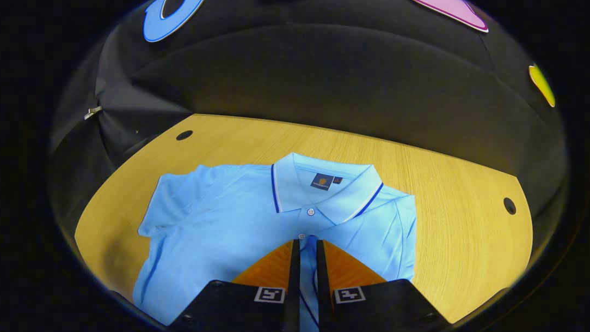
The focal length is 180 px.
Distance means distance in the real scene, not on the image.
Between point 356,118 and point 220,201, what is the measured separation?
304 millimetres

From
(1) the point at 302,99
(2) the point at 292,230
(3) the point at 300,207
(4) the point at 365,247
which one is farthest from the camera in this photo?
(1) the point at 302,99

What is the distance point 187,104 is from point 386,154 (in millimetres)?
601

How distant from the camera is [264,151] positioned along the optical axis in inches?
13.37

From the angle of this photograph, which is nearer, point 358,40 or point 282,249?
point 282,249

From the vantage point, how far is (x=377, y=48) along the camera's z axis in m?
0.184

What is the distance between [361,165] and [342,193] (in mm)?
73

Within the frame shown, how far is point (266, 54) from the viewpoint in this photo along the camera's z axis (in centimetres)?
25.8

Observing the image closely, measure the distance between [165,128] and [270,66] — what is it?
535 millimetres

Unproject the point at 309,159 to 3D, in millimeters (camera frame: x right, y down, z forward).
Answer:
(25, -13, 300)

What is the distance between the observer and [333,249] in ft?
0.387

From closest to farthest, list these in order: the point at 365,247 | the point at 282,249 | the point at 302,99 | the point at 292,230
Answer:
the point at 282,249 → the point at 365,247 → the point at 292,230 → the point at 302,99

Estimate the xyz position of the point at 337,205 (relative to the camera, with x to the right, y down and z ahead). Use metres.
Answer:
(0.056, 0.060, 0.222)

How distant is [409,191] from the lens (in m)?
0.235

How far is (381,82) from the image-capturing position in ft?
0.767

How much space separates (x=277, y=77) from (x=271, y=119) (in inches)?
5.59

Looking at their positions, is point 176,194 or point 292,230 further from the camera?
point 176,194

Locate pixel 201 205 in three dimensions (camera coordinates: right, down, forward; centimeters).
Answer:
(-14.7, 7.0, 23.9)

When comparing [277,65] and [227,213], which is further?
[277,65]

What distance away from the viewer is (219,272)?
157 millimetres

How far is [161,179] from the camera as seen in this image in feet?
0.913

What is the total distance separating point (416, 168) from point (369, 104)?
6.45 inches

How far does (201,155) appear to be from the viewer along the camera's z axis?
351 mm
